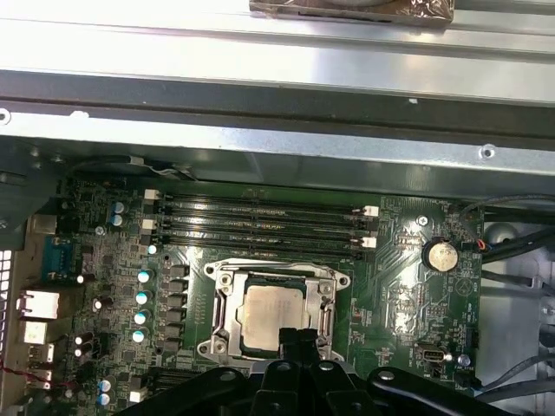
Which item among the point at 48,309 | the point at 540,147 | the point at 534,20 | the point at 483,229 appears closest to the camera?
the point at 540,147

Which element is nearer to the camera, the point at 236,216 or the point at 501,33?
the point at 236,216

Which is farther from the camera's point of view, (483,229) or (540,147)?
(483,229)

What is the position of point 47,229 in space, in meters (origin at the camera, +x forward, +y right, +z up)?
(0.223, -0.150, -0.011)

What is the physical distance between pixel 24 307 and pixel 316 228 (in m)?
0.20

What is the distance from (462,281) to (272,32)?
0.24 metres

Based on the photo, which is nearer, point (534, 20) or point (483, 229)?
point (483, 229)

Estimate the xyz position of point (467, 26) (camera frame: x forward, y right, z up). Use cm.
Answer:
(27.0, 15.3, 14.7)

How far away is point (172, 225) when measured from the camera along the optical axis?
0.796 feet

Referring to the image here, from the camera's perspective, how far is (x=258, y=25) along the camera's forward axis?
0.28 meters

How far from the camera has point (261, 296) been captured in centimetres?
23.5

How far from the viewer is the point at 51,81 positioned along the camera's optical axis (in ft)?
0.32

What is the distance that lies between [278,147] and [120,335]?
213 millimetres

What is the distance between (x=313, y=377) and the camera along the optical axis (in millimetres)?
112

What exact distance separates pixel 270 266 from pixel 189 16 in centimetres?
21.0

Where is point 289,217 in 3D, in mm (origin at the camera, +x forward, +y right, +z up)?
(242, 10, -4)

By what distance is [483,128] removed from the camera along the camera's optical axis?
0.309 ft

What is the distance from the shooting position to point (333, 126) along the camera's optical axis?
0.315 ft

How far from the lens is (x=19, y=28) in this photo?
0.28 m

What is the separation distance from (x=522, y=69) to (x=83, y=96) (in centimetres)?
31.2

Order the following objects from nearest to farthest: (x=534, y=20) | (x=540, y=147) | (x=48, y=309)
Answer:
(x=540, y=147)
(x=48, y=309)
(x=534, y=20)

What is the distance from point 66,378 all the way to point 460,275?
285 mm

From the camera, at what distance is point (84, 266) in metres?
0.25
